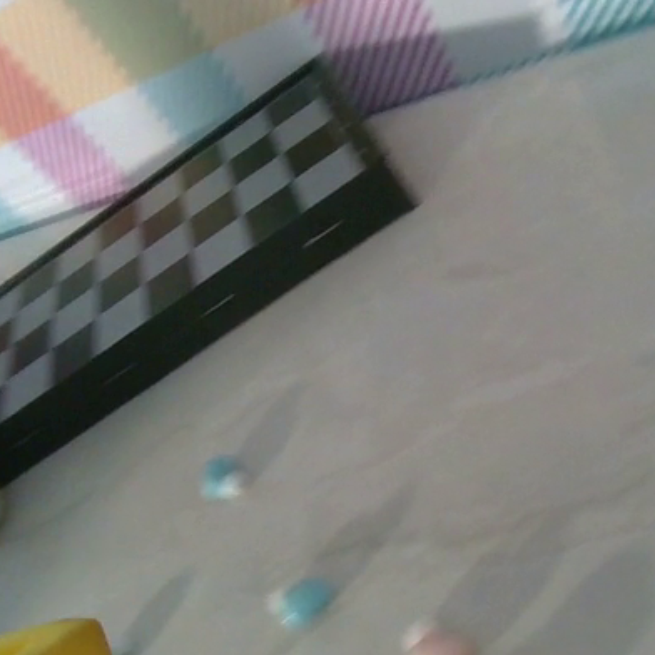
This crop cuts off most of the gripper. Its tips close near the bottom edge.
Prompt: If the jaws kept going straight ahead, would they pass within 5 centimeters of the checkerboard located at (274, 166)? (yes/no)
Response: No.

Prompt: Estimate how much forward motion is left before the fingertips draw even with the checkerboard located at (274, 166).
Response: 39.1 centimeters.

